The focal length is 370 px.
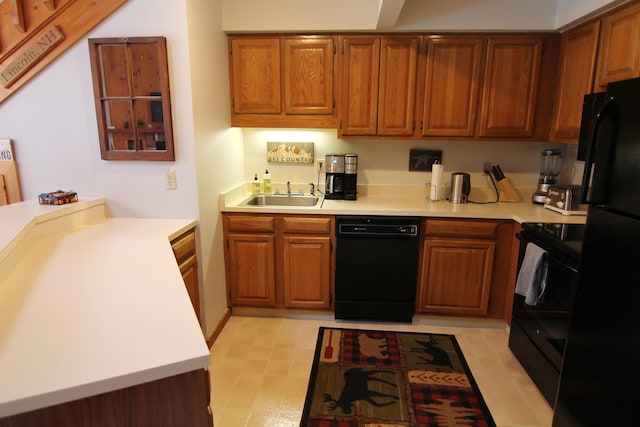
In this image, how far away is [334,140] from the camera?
3.27 meters

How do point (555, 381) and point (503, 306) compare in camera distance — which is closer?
point (555, 381)

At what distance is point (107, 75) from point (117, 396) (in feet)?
6.59

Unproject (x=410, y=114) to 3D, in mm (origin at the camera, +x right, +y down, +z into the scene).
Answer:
(711, -778, 2895)

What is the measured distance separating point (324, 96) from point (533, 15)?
1605 millimetres

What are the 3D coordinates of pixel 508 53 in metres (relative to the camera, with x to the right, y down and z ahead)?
(1.41, -1.20, 2.76)

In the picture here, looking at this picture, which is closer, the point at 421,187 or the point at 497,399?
the point at 497,399

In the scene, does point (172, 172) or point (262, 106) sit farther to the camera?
point (262, 106)

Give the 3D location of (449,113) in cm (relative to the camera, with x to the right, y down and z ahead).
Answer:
(101, -78, 288)

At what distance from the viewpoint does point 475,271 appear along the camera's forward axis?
2764mm

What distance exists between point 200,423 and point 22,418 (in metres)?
0.45

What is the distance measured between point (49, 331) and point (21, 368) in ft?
0.59

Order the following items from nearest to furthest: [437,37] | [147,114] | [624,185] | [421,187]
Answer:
[624,185]
[147,114]
[437,37]
[421,187]

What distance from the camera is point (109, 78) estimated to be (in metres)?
2.28

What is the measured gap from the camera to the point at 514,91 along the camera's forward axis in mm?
2811

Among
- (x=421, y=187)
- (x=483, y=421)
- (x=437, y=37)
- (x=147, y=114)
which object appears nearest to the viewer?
(x=483, y=421)

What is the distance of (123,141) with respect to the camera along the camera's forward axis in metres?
2.36

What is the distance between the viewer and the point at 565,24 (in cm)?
254

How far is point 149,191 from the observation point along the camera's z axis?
2.43 metres

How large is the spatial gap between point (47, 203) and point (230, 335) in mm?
1471

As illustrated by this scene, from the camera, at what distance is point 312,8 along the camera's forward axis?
276 centimetres

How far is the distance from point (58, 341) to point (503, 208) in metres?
2.83

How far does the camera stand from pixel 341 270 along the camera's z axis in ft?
9.29
